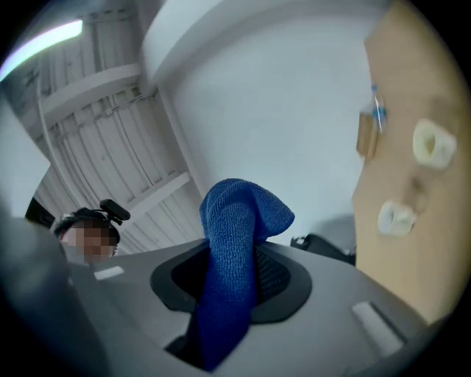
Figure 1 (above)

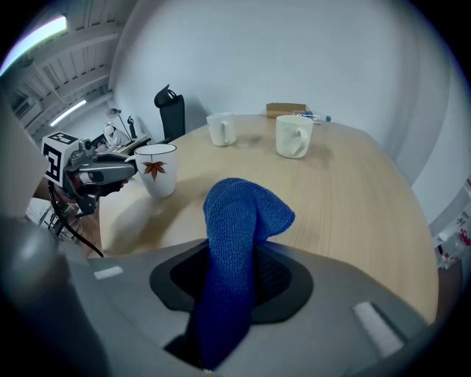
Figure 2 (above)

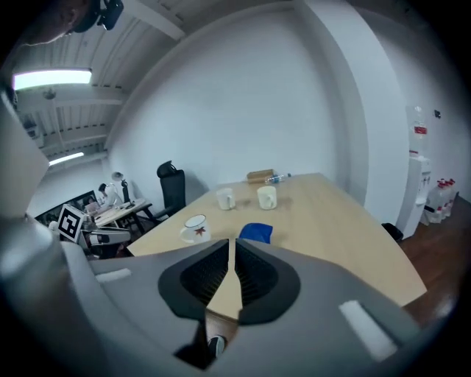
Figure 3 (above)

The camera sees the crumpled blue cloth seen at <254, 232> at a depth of 1ft.
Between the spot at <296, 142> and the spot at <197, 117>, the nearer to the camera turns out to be the spot at <296, 142>.
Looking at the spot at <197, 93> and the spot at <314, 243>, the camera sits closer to the spot at <314, 243>.
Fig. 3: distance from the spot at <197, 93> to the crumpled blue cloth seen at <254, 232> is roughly 5ft
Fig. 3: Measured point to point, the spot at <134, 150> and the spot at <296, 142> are 9ft apart.
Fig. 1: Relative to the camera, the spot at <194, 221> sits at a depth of 7ft.
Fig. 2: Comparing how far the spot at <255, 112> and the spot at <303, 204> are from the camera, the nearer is the spot at <303, 204>.
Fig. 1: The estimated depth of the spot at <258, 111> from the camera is 2ft.
